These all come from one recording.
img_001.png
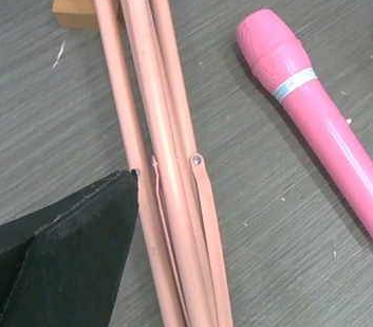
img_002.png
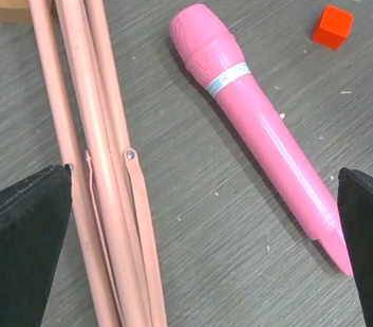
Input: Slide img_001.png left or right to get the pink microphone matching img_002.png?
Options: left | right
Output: left
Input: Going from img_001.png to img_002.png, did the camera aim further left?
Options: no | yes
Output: no
